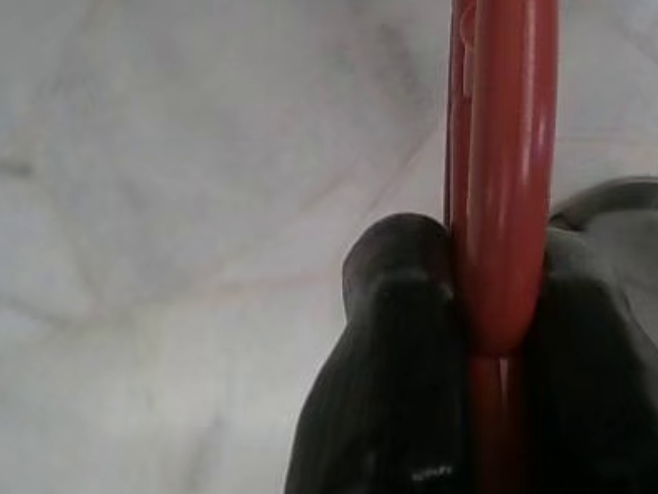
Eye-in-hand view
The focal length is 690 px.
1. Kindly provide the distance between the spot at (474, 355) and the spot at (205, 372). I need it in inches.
24.4 in
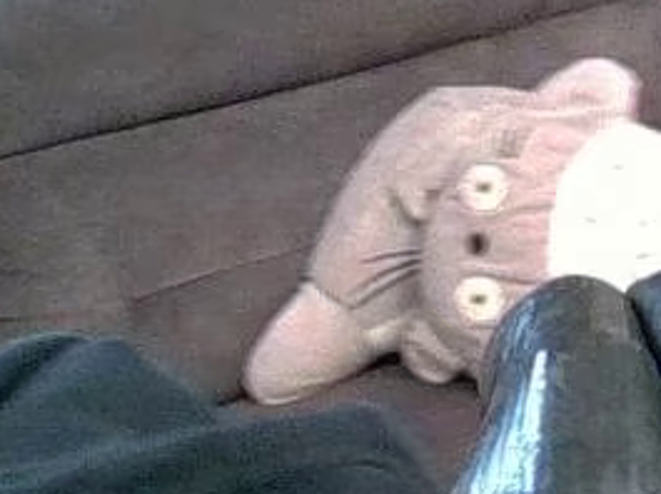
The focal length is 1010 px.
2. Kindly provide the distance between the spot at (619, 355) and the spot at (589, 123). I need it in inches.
33.9 in
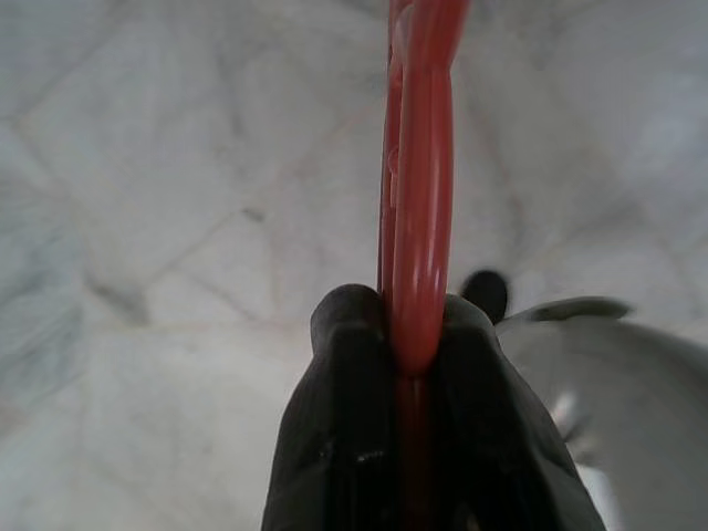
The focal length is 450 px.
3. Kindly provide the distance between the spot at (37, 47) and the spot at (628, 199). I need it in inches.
39.7 in
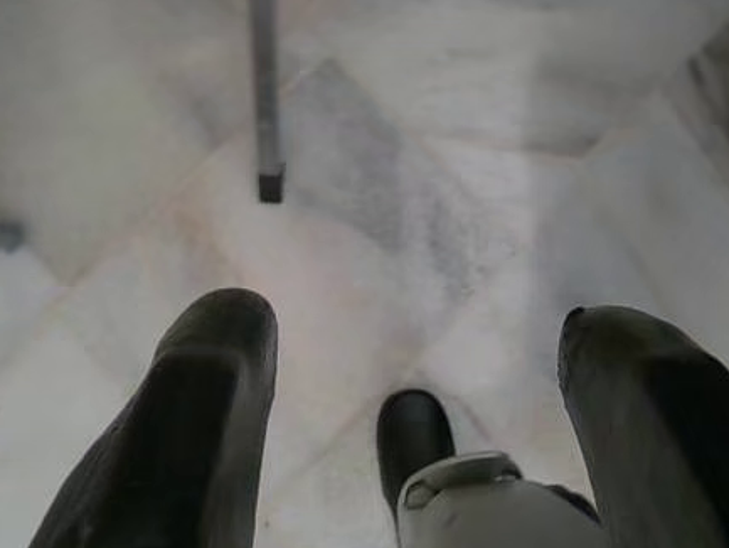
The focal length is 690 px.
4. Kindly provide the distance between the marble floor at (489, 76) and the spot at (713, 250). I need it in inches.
11.0 in
